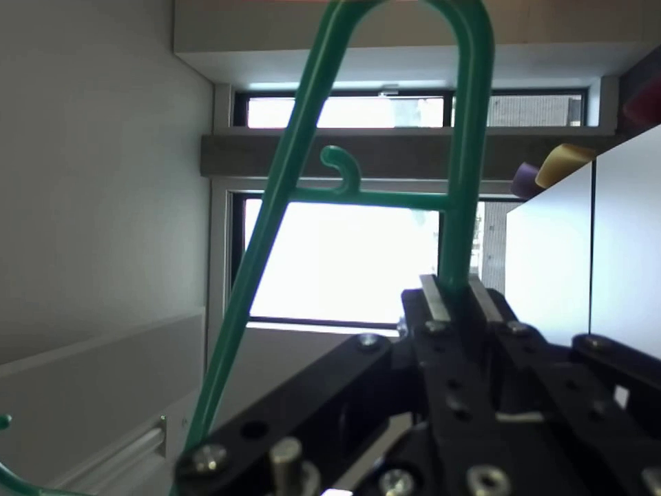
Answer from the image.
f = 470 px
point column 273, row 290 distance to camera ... 3.7 m.
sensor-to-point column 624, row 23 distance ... 2.5 m.
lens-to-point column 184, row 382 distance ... 2.4 m.
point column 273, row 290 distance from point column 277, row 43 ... 1.8 m.
